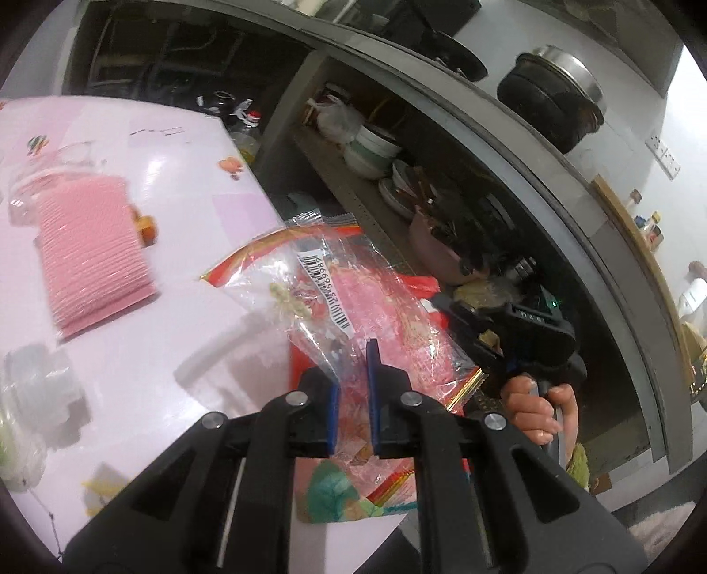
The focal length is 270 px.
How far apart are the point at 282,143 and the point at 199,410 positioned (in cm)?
104.6

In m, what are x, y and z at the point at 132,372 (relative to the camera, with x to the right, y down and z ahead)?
(-0.134, 0.055, 0.115)

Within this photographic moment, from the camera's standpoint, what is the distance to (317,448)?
0.215ft

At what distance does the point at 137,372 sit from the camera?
0.118m

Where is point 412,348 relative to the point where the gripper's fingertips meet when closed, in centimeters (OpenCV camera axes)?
(3.2, 0.3, 1.6)

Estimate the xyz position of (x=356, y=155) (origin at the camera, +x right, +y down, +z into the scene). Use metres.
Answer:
(0.004, -0.396, 0.795)

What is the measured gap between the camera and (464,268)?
531mm

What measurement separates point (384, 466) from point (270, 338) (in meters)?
0.125

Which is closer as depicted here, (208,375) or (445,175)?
(208,375)

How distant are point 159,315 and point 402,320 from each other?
16.0 centimetres

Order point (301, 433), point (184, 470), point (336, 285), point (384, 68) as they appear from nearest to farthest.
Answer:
1. point (184, 470)
2. point (301, 433)
3. point (336, 285)
4. point (384, 68)

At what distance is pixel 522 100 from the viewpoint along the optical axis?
1.452 ft

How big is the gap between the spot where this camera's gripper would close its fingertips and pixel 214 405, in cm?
9.6

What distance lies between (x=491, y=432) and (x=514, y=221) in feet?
2.926

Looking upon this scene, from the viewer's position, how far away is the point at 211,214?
0.767 feet

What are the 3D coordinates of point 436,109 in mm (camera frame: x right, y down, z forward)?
(179, -378, 493)

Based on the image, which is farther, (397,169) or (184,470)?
(397,169)

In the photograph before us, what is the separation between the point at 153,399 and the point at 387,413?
0.450 ft

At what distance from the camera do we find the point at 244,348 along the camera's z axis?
0.577ft

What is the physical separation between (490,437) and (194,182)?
12.59 inches

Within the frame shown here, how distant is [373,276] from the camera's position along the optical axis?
0.151m

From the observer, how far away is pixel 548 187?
34.1 centimetres

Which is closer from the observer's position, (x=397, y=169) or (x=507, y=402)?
(x=507, y=402)

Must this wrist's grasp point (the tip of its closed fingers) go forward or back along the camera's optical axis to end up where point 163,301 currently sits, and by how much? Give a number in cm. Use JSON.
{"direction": "forward", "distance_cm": 2.5}

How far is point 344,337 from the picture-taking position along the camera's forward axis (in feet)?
0.386

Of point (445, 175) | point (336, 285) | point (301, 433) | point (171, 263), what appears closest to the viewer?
point (301, 433)

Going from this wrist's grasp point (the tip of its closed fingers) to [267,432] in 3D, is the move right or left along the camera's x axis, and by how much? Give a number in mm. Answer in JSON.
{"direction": "left", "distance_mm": 23}
